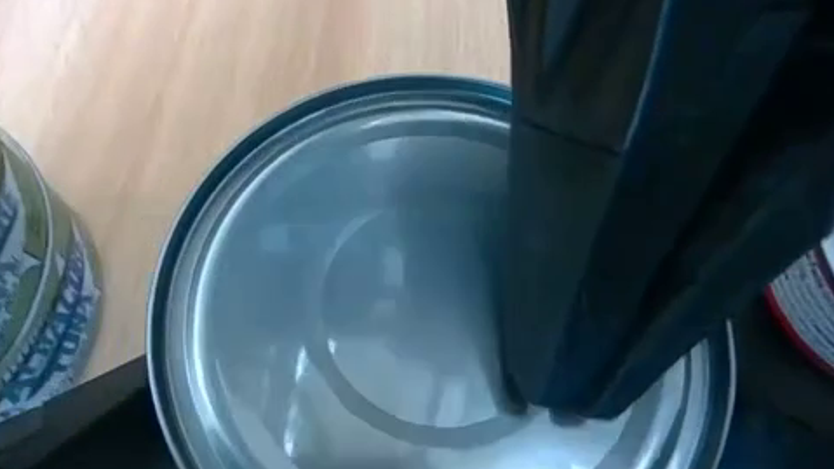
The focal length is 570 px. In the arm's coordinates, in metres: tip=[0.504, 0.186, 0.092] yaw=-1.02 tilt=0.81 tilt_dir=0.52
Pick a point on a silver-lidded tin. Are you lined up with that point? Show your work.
Silver-lidded tin: pixel (385, 375)
Where the gripper would land if lowered straight down: (424, 358)
Error right in the image: about -0.009 m
Error up in the image: about -0.010 m
Image right, in the arm's axes = (cos(yaw), sin(yaw)) = (cos(-1.02), sin(-1.02)) = (0.523, -0.852)
Image up, in the arm's axes = (-sin(yaw), cos(yaw)) = (0.852, 0.523)
Move = error right * image right + error up * image up = -0.009 * (0.523, -0.852) + (-0.010) * (0.852, 0.523) = (-0.013, 0.002) m
New position = tip + move = (0.504, 0.186) + (-0.013, 0.002) = (0.491, 0.188) m
Length of the move = sqrt((-0.013)^2 + 0.002^2) = 0.013 m
Lined up (within 0.02 m)? 0.013 < 0.02, so yes
